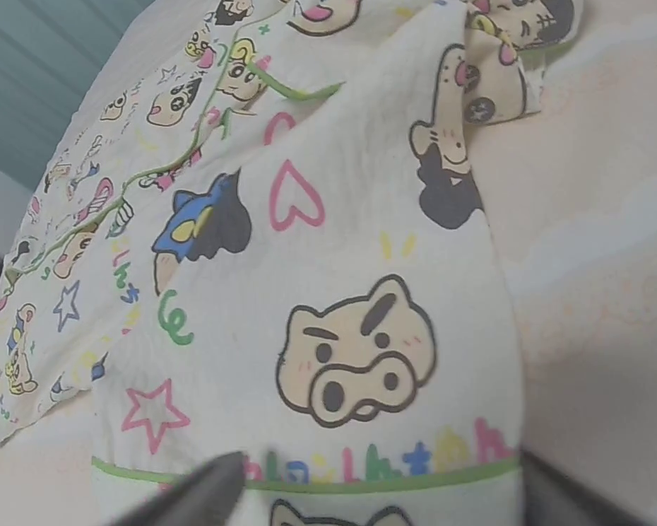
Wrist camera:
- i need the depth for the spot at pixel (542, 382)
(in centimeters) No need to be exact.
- 8cm.
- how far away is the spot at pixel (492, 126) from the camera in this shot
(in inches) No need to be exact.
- 5in.
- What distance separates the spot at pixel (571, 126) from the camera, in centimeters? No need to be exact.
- 10cm.
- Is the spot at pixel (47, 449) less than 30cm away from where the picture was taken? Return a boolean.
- True
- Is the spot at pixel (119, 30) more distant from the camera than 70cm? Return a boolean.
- True
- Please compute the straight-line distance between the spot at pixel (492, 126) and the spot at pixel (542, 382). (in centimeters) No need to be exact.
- 9cm.
